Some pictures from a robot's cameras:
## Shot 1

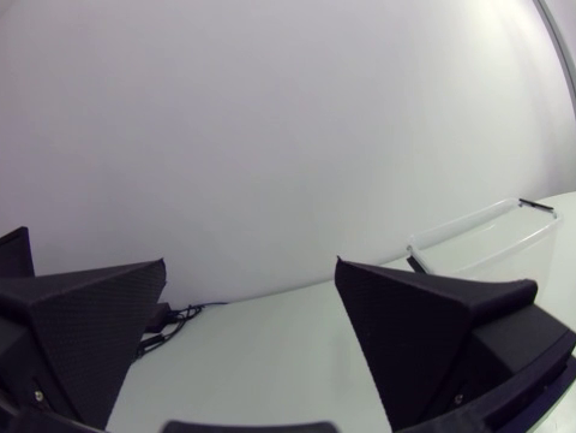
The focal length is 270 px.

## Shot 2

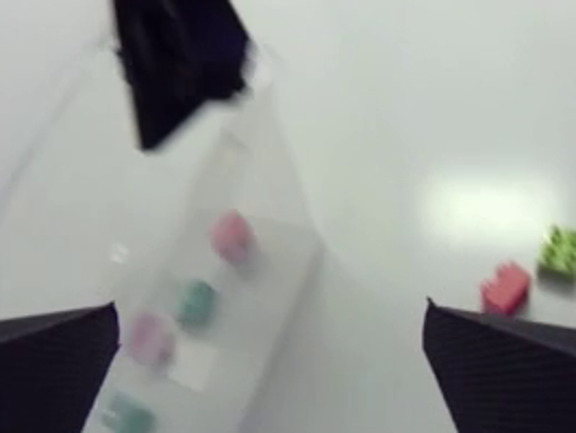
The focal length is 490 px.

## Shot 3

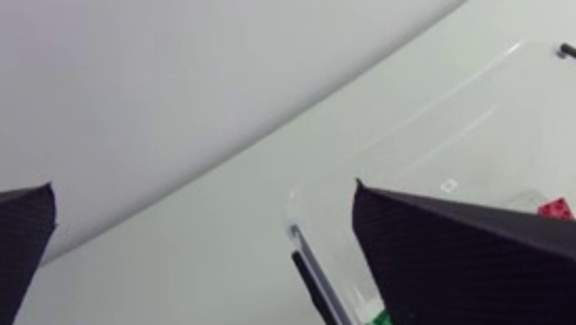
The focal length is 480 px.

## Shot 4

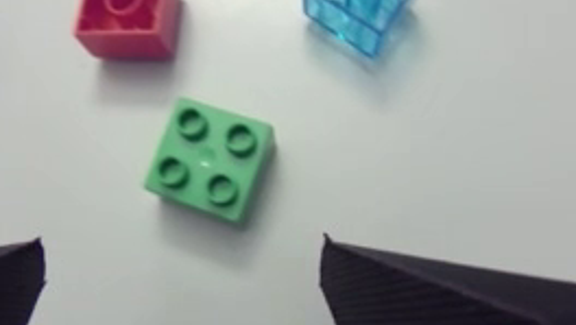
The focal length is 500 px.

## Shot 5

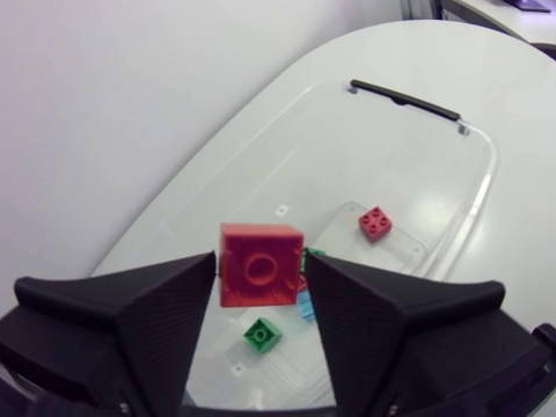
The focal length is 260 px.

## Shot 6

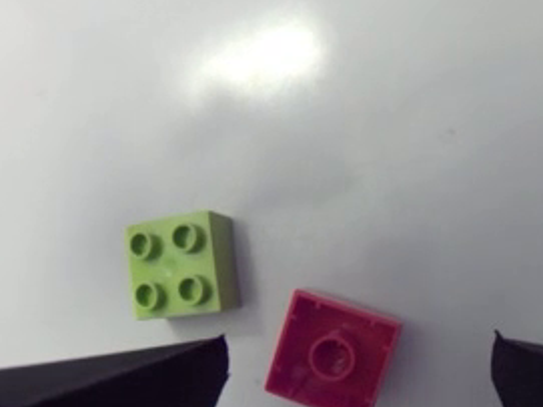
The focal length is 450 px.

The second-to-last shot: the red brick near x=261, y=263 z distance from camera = 100 mm
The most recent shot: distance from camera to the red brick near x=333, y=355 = 126 mm
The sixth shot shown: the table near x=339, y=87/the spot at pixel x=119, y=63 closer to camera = The table near x=339, y=87
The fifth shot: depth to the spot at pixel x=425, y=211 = 312 mm
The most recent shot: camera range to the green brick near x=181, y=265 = 141 mm
